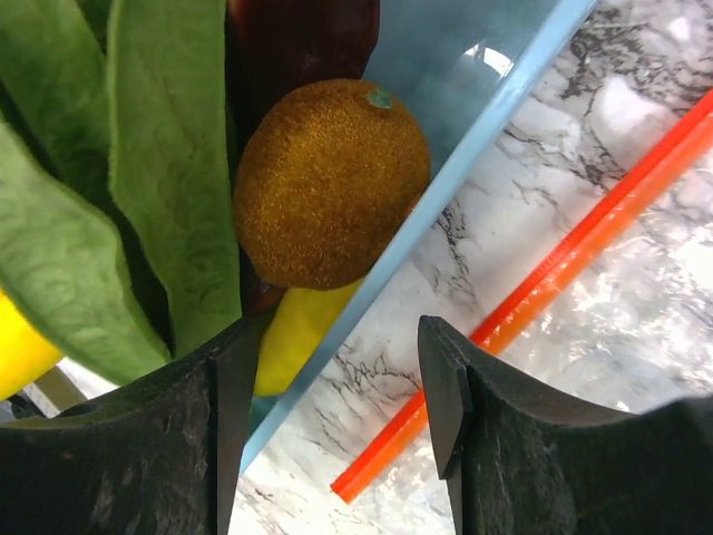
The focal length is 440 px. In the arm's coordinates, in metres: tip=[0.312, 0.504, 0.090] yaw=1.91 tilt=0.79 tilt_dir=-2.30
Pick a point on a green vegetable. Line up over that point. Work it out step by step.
Green vegetable: pixel (169, 186)
Where the gripper would land: (338, 323)
Offset right in the picture ≈ -0.021 m
Offset up in the picture ≈ 0.047 m
Picture right, in the arm's axes = (cos(yaw), sin(yaw)) = (cos(1.91), sin(1.91)) = (-0.333, 0.943)
Picture up, in the arm's axes = (-sin(yaw), cos(yaw)) = (-0.943, -0.333)
Move = offset right × picture right + offset up × picture up = -0.021 × (-0.333, 0.943) + 0.047 × (-0.943, -0.333) = (-0.037, -0.035) m
Goal = tip + move = (0.312, 0.504) + (-0.037, -0.035) = (0.275, 0.469) m
Length of the move = √((-0.037)² + (-0.035)²) = 0.051 m
Already lined up (within 0.02 m)? 0.051 ≥ 0.02, so no
